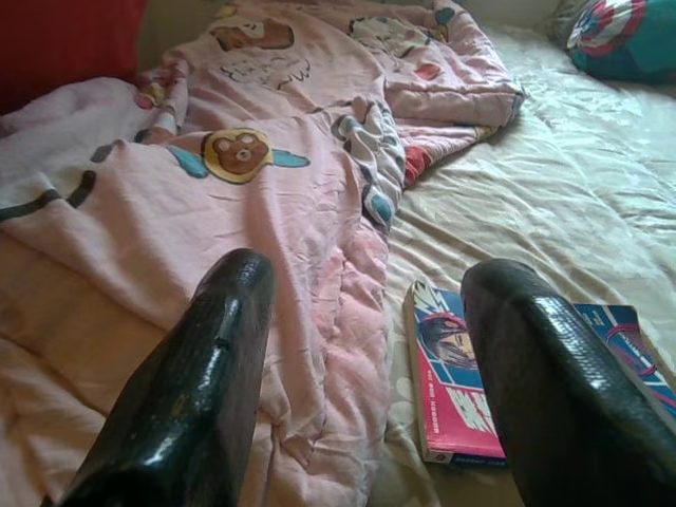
(1) Tell me if the point at [246, 433] is farther away than the point at [292, 305].
[A] No
[B] Yes
Solution: A
(2) please estimate depth for the point at [550, 200]
[A] 1.243 m
[B] 2.685 m
[C] 0.576 m
Solution: C
(3) Depth estimate for the point at [376, 432], please.
[A] 0.090 m
[B] 0.279 m
[C] 0.131 m
[D] 0.192 m
Solution: B
(4) Tell me the distance from the viewpoint to the point at [548, 345].
[A] 0.065 m
[B] 0.124 m
[C] 0.034 m
[D] 0.018 m
Solution: A
(5) The point at [246, 433] is how far from the point at [292, 305]?
[A] 0.218 m
[B] 0.118 m
[C] 0.064 m
[D] 0.402 m
Solution: A
(6) Compute the depth of the point at [300, 387] in camera coordinates.
[A] 0.184 m
[B] 0.087 m
[C] 0.267 m
[D] 0.127 m
Solution: C
(7) What is the depth value of the point at [202, 184]?
[A] 0.534 m
[B] 0.355 m
Solution: B
(8) Estimate, in the real 3D scene, the distance from the point at [300, 387] to the point at [550, 200].
[A] 0.466 m
[B] 1.861 m
[C] 0.233 m
[D] 0.931 m
Solution: A
